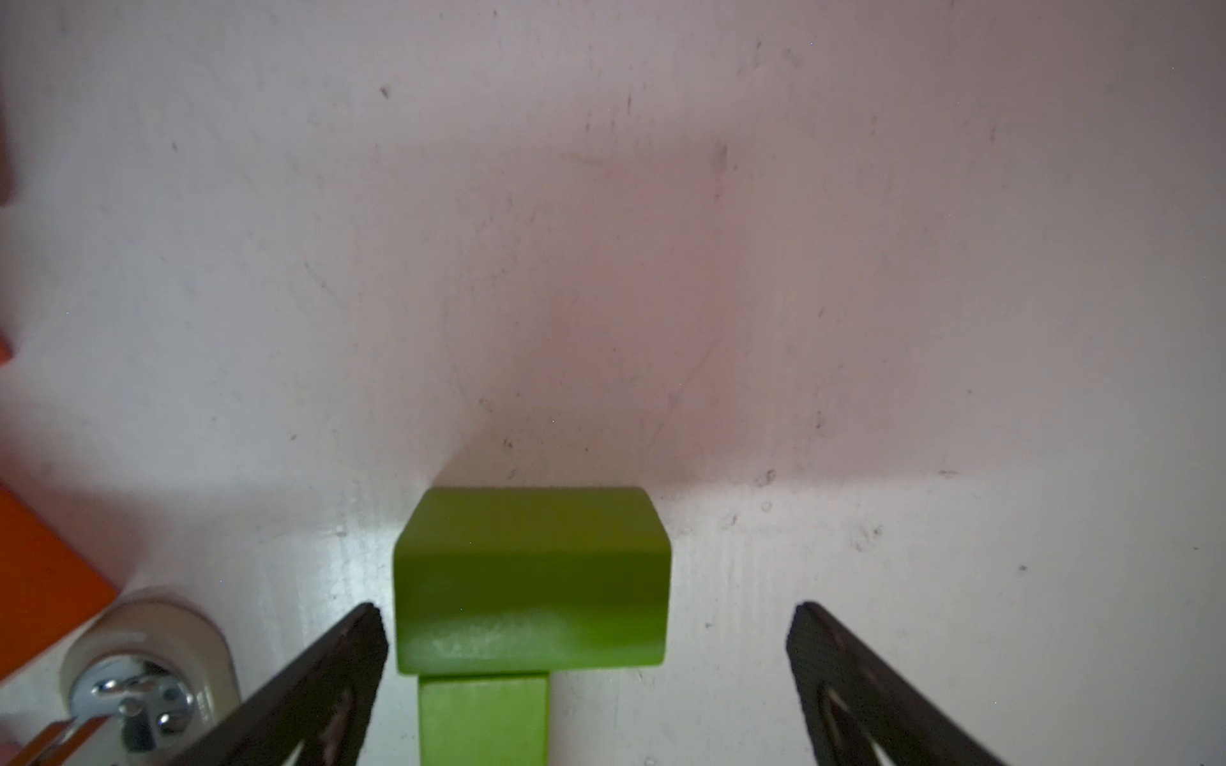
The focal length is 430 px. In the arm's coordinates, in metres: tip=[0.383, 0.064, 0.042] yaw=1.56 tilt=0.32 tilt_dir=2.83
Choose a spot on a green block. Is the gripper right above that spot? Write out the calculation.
Green block: at (530, 576)
Spot straight below the gripper: (596, 620)
Gap right in the image ≈ -0.014 m
Gap up in the image ≈ 0.010 m
Image right, in the arm's axes = (cos(yaw), sin(yaw)) = (cos(1.56), sin(1.56)) = (0.011, 1.000)
Image up, in the arm's axes = (-sin(yaw), cos(yaw)) = (-1.000, 0.011)
Move = gap right × image right + gap up × image up = -0.014 × (0.011, 1.000) + 0.010 × (-1.000, 0.011) = (-0.010, -0.014) m
Target = tip + move = (0.383, 0.064) + (-0.010, -0.014) = (0.373, 0.050) m
Length of the move = √((-0.010)² + (-0.014)²) = 0.017 m
Lined up (within 0.02 m)? 0.017 < 0.02, so yes
